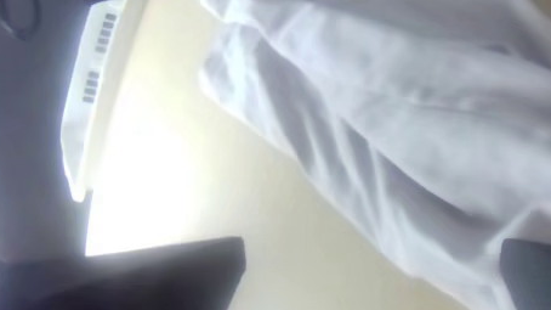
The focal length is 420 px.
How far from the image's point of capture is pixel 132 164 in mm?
551

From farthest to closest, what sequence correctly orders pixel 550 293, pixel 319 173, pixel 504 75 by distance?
pixel 319 173 > pixel 504 75 > pixel 550 293

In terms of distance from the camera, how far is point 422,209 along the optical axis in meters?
0.22

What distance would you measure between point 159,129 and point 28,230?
97.9 centimetres

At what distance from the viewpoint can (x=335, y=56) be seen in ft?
0.84

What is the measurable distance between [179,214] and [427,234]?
0.977ft

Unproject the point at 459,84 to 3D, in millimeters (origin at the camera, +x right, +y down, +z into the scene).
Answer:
(90, -35, 189)

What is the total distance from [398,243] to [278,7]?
182mm

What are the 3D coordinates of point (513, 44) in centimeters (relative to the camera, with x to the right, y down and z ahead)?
(12.9, -6.2, 19.7)

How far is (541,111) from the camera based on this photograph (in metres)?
0.15

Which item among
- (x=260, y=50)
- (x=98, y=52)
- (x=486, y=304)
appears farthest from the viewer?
(x=98, y=52)

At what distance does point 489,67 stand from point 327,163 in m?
0.13

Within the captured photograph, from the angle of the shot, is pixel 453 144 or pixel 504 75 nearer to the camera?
pixel 504 75

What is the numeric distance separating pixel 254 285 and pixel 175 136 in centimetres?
20.0

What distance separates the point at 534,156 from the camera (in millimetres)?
149

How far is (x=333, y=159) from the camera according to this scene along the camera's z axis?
274 millimetres

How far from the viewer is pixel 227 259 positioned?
0.10 m

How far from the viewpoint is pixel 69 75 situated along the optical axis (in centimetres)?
106.6

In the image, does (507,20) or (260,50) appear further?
(260,50)

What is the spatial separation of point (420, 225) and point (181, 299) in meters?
0.17

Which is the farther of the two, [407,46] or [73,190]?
[73,190]

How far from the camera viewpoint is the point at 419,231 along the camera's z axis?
0.22 m

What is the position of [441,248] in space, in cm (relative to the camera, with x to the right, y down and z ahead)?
(8.7, 5.1, 20.6)
